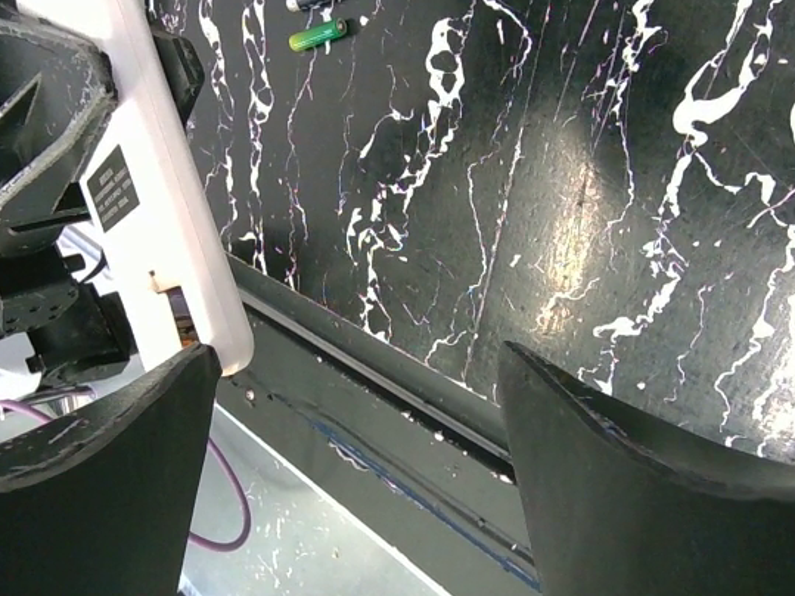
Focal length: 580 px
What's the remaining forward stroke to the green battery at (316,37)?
For the fingertips to be even with the green battery at (316,37), the arm must advance 257mm.
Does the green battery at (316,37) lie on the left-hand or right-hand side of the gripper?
With the gripper as reference, the green battery at (316,37) sits to the left.
